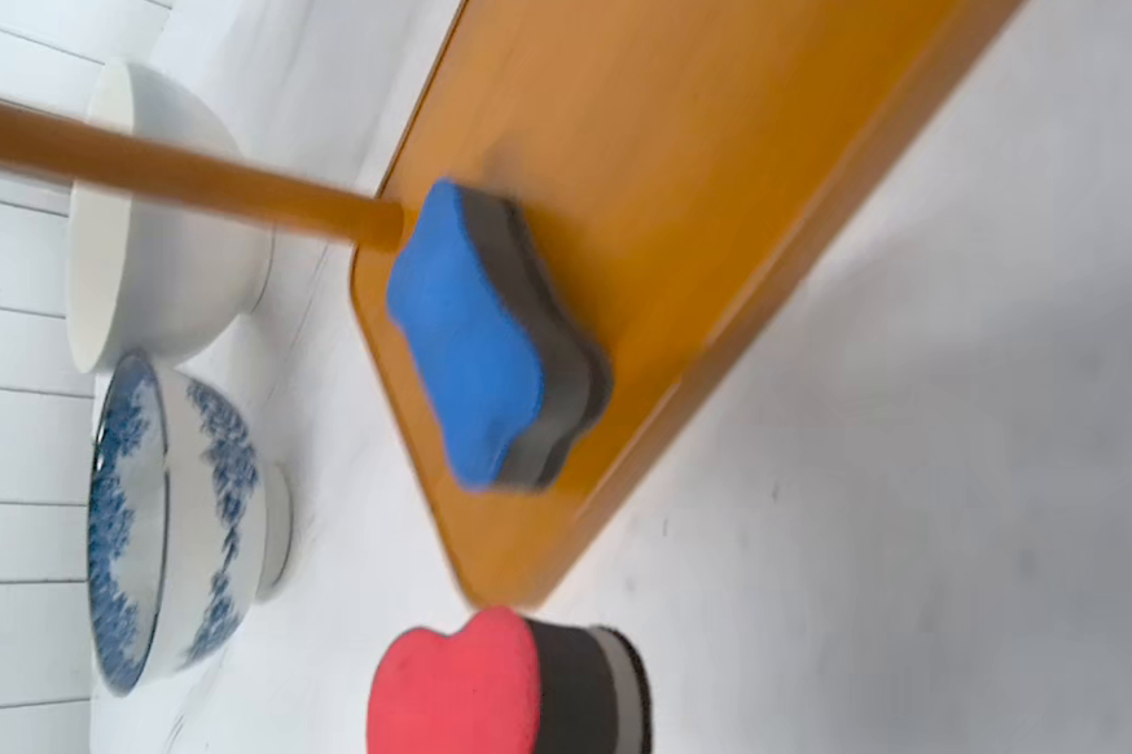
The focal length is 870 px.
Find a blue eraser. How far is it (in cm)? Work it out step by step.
Location: (508, 362)
Edges: (437, 182), (553, 479)
Span in the image = sqrt((553 - 437)^2 + (479 - 182)^2) = 319 px
Physical span ≈ 7.2 cm
Distance = focal length * physical span / span in the image = 870 * 7.2 / 319 = 19.6 cm
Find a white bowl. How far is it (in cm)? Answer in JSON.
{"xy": [188, 496], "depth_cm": 29.1}
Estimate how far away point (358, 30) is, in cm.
32.6
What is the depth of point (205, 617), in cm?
30.2
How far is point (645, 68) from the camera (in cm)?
18.5
